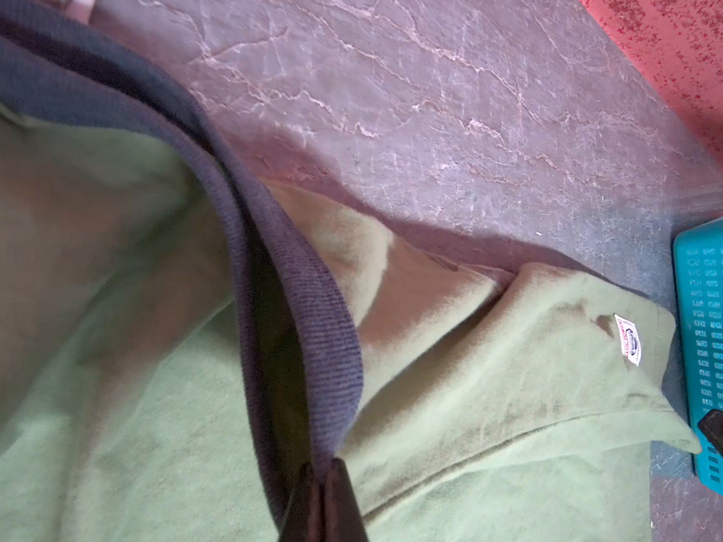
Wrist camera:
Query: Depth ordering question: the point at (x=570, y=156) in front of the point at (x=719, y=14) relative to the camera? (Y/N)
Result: Y
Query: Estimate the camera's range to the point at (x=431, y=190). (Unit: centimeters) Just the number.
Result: 23.0
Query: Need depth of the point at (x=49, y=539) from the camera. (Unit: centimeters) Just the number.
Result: 10.9
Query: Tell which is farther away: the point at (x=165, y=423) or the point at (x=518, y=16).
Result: point at (x=518, y=16)
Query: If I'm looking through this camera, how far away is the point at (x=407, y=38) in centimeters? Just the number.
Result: 22.4
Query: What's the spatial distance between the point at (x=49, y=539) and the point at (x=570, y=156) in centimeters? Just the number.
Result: 40.2
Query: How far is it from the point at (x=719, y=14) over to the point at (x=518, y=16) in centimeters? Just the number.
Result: 23.8
